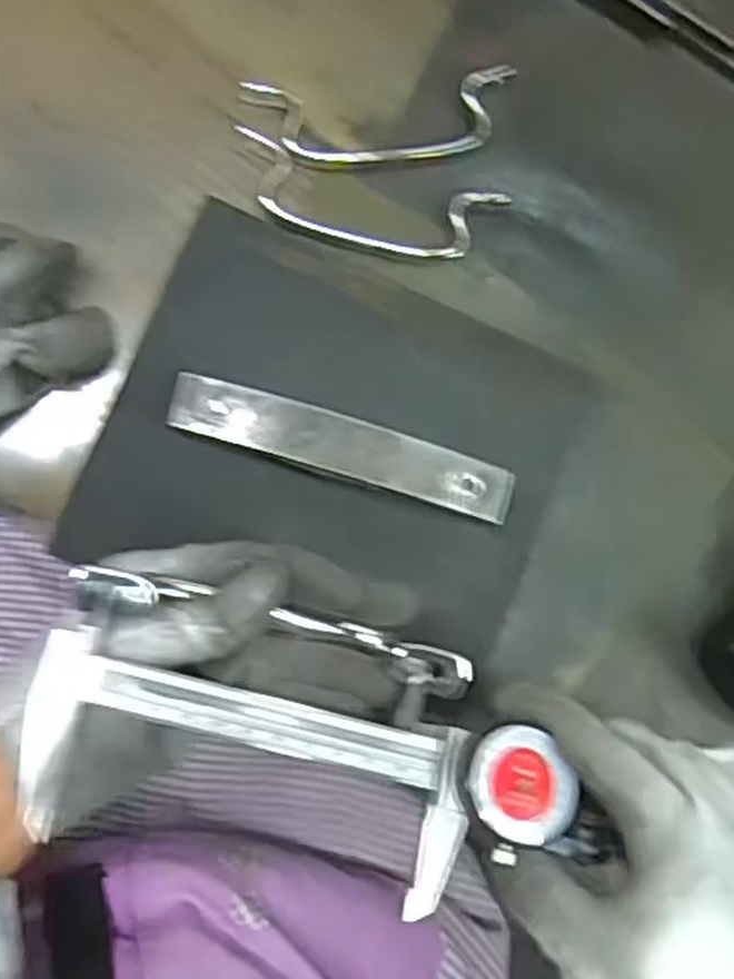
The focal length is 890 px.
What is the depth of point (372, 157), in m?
0.42
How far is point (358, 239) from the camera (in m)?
0.41
